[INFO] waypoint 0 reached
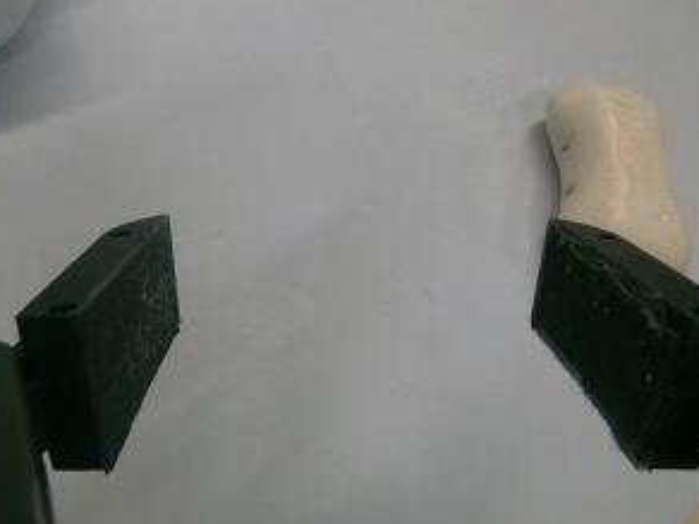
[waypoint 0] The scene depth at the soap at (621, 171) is 20 centimeters.
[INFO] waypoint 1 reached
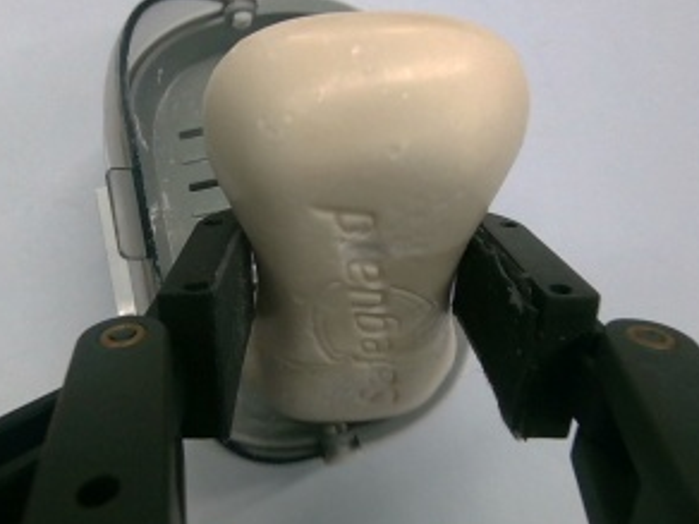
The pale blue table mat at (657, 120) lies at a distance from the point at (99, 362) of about 22 centimeters.
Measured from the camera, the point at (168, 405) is 6 centimeters away.
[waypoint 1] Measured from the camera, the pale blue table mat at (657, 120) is 21 centimeters away.
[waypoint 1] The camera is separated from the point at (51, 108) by 16 centimeters.
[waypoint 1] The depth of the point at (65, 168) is 16 centimeters.
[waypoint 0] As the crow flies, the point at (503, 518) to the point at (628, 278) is 11 centimeters.
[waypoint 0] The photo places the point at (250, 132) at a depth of 20 centimeters.
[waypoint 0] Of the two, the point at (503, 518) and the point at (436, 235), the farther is the point at (436, 235).
